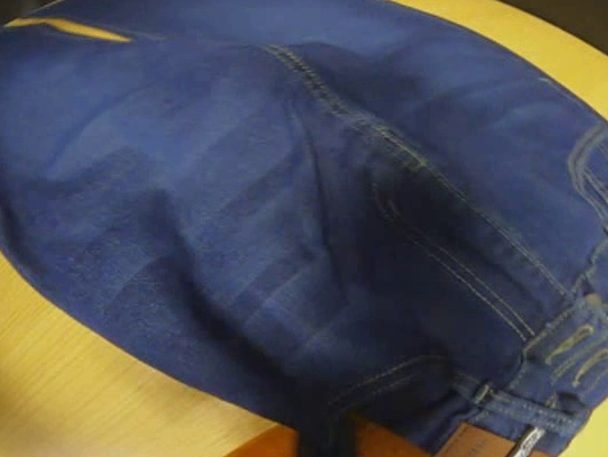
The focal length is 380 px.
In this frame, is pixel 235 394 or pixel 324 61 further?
pixel 324 61

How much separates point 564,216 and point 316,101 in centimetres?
14.3

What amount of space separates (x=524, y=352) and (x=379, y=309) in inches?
2.93

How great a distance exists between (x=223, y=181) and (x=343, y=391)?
0.112m

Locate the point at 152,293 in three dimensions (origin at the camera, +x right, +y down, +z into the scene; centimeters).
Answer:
(-6.2, 2.8, 13.7)

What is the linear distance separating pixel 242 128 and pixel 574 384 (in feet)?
0.714

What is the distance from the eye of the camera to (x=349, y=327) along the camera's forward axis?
0.463 ft

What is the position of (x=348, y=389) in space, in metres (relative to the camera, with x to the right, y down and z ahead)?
(0.018, 0.072, 0.131)

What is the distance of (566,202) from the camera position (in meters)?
0.157

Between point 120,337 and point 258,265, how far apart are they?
7.0 centimetres

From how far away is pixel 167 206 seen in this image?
0.505 ft

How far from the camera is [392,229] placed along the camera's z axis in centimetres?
15.9

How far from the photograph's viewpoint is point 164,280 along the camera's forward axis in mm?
140

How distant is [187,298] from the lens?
139 millimetres

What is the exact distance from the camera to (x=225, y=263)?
0.145 meters

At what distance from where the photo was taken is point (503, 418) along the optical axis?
124 millimetres

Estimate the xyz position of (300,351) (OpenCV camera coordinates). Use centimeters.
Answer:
(-0.2, 5.5, 13.7)

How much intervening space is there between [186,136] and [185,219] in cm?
4.6

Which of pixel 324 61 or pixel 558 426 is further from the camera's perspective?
pixel 324 61

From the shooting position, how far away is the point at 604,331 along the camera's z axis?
0.135m
